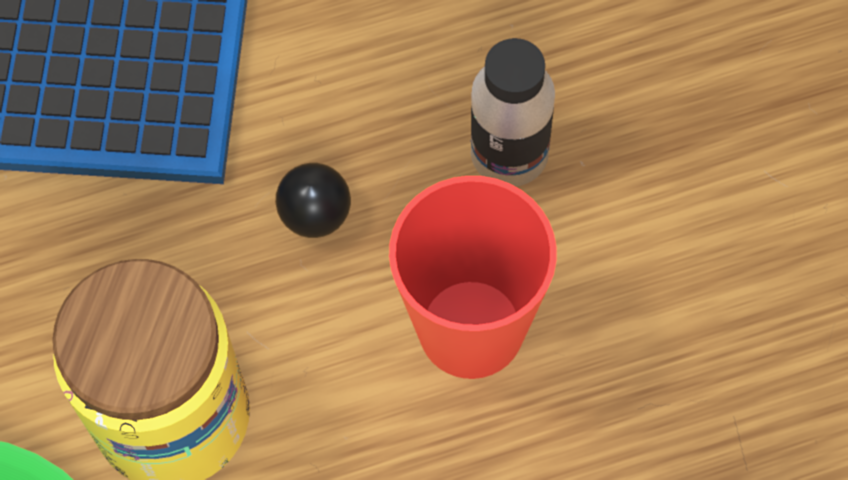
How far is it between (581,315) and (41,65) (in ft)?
1.062

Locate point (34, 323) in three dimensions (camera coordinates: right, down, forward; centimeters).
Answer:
(-20.5, 4.4, 98.5)

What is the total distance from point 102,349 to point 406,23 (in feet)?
0.979

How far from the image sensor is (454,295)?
983mm

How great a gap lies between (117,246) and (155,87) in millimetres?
90

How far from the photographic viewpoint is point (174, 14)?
3.397 feet

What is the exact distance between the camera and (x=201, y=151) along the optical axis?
1.003 metres

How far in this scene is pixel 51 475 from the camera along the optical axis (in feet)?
3.067

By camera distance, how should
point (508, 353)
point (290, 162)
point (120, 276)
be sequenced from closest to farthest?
point (120, 276) → point (508, 353) → point (290, 162)

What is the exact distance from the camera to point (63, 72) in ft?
3.355

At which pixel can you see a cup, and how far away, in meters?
[472, 271], 0.975 meters

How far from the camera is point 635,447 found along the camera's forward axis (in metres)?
0.955

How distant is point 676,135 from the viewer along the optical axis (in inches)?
40.20

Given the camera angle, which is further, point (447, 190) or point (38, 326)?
point (38, 326)

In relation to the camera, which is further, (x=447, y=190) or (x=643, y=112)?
(x=643, y=112)

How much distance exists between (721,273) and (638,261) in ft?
0.144

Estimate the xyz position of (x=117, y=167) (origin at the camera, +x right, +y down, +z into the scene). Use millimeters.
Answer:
(-164, -39, 1005)

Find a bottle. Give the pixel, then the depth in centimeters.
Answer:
[512,113], 93.8 centimeters

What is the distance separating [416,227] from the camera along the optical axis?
0.908 meters
